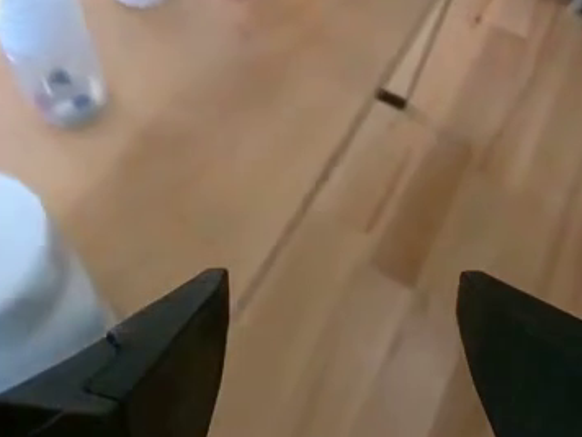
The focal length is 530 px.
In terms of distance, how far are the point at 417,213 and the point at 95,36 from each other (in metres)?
0.252

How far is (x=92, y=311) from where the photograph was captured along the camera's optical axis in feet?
0.463

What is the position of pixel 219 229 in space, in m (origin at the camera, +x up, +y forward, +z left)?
(-0.005, 0.216, 0.029)

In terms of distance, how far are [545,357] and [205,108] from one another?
197 millimetres

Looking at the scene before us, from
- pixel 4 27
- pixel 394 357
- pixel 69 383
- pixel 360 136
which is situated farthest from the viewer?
pixel 360 136

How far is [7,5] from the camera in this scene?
19.1 cm

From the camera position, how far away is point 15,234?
0.398 feet

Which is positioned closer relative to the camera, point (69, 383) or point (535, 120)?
point (69, 383)

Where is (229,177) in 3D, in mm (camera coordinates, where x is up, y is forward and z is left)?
(18, 227, 26)

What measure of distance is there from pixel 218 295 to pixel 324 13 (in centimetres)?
22.0

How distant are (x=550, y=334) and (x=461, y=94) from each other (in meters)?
0.419

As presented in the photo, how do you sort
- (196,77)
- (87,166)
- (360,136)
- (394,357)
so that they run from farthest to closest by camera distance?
1. (360,136)
2. (394,357)
3. (196,77)
4. (87,166)

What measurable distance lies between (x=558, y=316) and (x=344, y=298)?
0.933ft

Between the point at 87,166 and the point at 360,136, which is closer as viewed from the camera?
the point at 87,166

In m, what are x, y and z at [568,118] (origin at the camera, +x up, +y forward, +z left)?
(0.087, 0.453, -0.243)

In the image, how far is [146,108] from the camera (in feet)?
0.790

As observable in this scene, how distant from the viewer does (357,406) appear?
331 mm

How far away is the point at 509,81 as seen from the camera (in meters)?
0.470

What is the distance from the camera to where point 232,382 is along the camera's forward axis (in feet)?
1.096

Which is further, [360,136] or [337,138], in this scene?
[360,136]

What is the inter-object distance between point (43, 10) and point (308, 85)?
4.57 inches

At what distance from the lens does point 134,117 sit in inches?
9.40

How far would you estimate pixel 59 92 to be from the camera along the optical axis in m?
0.223
